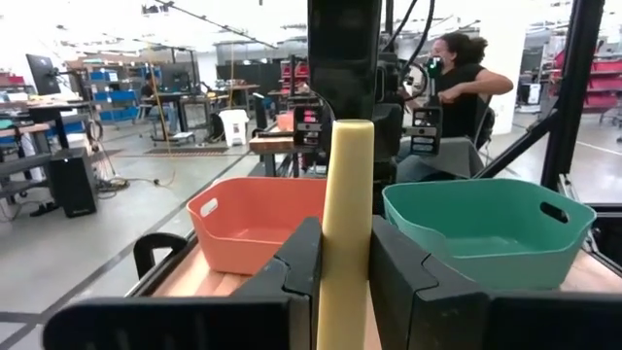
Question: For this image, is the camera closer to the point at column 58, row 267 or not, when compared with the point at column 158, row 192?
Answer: yep

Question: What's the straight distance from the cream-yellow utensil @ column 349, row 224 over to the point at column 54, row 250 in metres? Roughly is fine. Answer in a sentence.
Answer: The vector from the cream-yellow utensil @ column 349, row 224 to the point at column 54, row 250 has a length of 3.1 m.

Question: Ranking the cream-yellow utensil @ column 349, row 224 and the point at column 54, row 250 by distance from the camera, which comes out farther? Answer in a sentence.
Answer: Out of the cream-yellow utensil @ column 349, row 224 and the point at column 54, row 250, the one further from the camera is the point at column 54, row 250.

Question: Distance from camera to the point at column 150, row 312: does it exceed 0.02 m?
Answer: yep

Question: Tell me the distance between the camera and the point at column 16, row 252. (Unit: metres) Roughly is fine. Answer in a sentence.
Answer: From where the picture was taken, the point at column 16, row 252 is about 2.4 m away.

